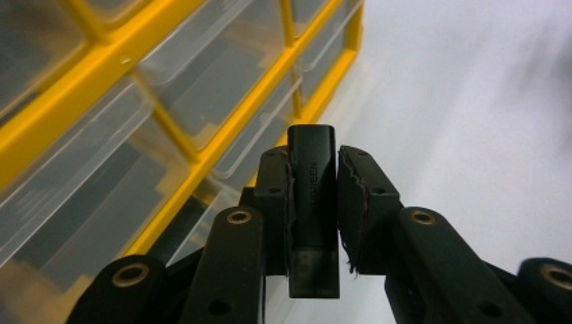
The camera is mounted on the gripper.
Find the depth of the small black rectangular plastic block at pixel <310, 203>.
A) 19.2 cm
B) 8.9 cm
B
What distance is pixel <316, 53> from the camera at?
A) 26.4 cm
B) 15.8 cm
A
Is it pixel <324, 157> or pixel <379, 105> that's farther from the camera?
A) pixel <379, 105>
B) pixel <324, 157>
A
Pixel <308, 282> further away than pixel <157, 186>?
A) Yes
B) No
B
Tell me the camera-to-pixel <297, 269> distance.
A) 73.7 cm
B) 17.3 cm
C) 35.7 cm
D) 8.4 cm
D
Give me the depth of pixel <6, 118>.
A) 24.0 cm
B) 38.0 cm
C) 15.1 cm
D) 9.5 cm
D
